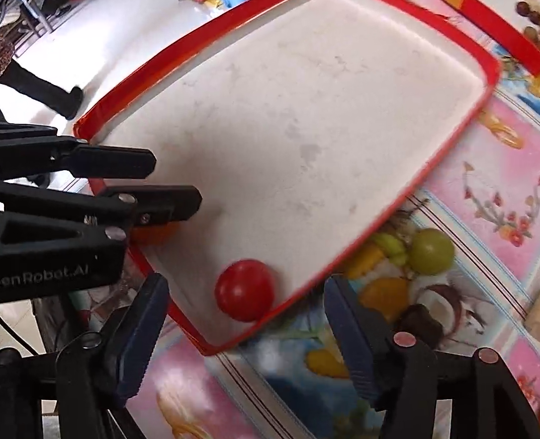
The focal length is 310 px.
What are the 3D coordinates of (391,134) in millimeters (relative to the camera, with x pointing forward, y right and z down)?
(195, 84, -56)

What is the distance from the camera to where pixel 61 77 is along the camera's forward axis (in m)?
1.715

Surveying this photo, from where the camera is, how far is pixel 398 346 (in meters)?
0.074

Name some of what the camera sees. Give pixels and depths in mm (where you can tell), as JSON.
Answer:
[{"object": "green round fruit", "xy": [431, 251], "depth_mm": 149}, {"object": "smooth red tomato", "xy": [245, 289], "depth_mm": 147}, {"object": "flowered tablecloth", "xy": [513, 175]}]

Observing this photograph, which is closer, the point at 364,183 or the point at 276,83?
the point at 364,183

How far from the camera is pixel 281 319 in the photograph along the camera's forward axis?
167mm

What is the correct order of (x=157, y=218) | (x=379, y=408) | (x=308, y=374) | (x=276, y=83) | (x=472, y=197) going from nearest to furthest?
(x=379, y=408)
(x=157, y=218)
(x=308, y=374)
(x=472, y=197)
(x=276, y=83)

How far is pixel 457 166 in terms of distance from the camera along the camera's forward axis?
184mm

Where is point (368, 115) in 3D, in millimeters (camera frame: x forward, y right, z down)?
(202, 70, -72)

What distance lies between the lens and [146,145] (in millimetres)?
216

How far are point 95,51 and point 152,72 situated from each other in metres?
2.205

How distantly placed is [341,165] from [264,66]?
0.359 ft

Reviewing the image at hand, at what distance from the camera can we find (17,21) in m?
2.013

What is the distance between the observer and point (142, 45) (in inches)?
63.77

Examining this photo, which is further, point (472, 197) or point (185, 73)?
point (185, 73)

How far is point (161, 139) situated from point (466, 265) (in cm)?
22.7

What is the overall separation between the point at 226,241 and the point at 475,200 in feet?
0.541

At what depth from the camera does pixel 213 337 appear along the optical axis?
0.529 feet
